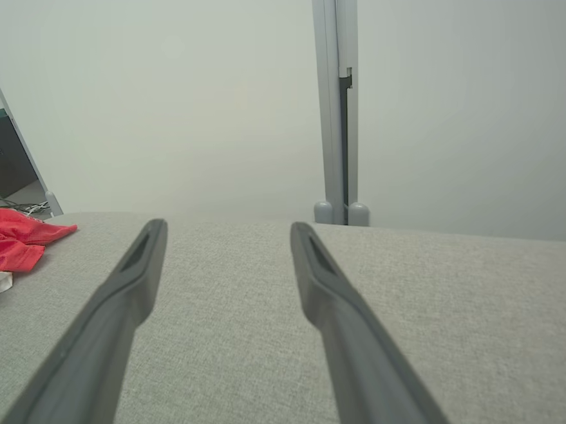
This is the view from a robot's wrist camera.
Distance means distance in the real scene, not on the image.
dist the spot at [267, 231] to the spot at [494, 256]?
Approximately 8.9 in
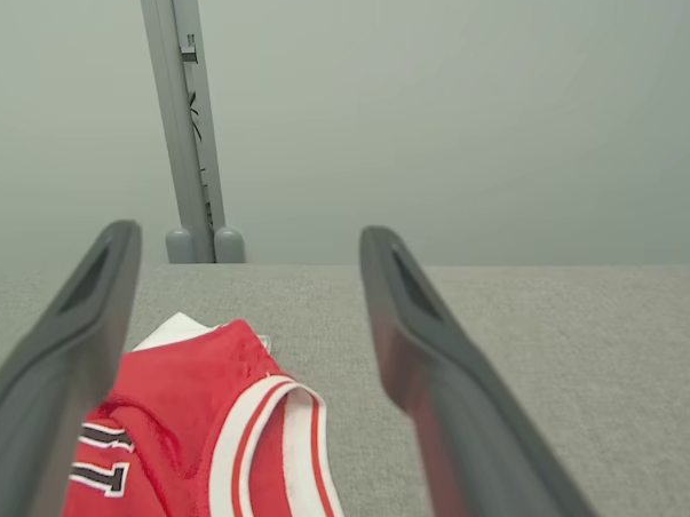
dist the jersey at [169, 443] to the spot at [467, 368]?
Approximately 7.9 in
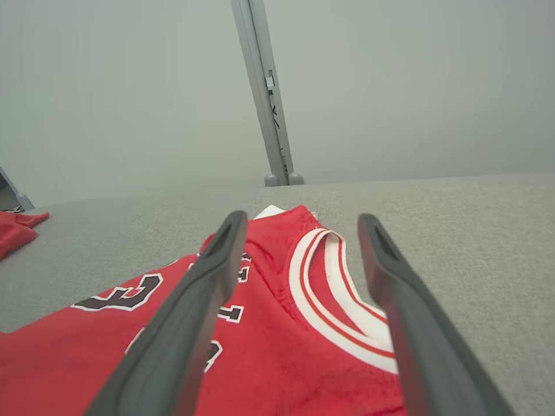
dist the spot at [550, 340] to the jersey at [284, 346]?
Approximately 7.2 in
